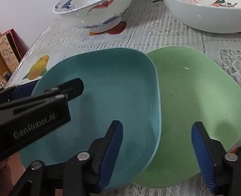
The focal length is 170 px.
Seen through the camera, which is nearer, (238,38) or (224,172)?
(224,172)

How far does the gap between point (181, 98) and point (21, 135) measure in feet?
0.529

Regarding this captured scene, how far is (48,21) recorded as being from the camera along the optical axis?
19.73 inches

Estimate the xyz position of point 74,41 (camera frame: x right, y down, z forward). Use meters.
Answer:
(-0.102, -0.116, 0.333)

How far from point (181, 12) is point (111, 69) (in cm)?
13.6

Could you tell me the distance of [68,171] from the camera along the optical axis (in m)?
0.072

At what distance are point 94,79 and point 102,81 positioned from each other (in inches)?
0.43

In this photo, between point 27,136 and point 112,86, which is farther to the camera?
point 112,86

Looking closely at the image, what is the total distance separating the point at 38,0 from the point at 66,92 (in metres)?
0.480

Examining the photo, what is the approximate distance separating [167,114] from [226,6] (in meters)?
0.258

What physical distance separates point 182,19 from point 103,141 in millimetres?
219

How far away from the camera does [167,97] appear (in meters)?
0.185

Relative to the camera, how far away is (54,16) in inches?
18.77

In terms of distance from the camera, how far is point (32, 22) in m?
0.521

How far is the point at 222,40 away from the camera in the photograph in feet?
0.696

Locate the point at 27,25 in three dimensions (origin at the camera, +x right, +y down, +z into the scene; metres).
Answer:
(-0.386, -0.267, 0.539)

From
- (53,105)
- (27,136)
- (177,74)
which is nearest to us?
(27,136)

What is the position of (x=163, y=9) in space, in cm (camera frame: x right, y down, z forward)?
(8.6, -19.3, 31.6)

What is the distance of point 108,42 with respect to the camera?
0.958ft

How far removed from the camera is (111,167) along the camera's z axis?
0.084 m

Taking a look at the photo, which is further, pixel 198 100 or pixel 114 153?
pixel 198 100

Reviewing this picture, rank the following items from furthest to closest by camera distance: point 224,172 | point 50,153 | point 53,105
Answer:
point 50,153 > point 53,105 > point 224,172

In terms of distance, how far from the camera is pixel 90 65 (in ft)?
0.613
